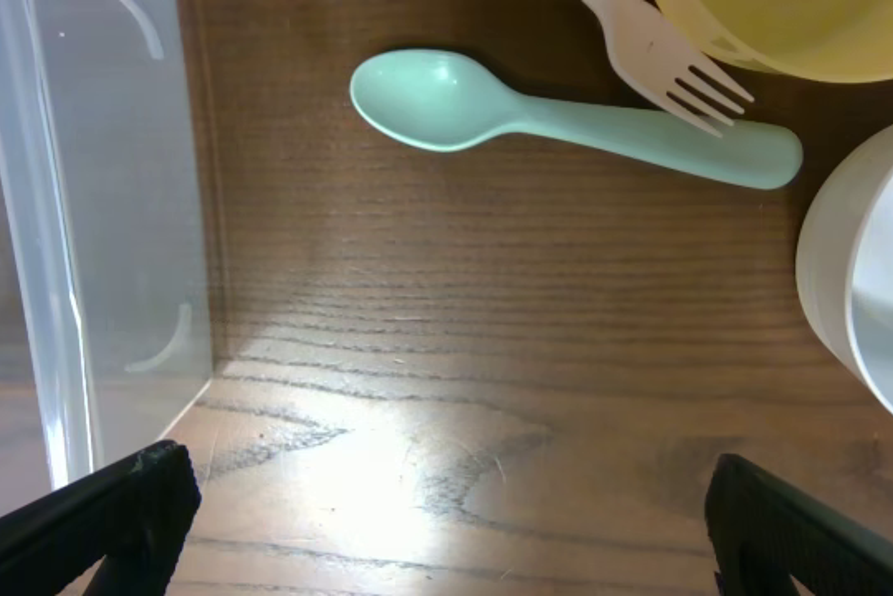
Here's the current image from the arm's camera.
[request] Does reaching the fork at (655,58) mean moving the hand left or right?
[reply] right
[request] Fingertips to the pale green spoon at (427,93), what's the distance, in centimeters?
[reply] ~13.7 cm
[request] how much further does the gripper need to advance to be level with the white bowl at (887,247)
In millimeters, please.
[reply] ~118 mm
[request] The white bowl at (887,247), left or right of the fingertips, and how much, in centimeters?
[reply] right: 16.6 cm
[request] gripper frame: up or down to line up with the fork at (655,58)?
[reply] up
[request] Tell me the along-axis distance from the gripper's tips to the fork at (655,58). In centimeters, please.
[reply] ~13.0 cm
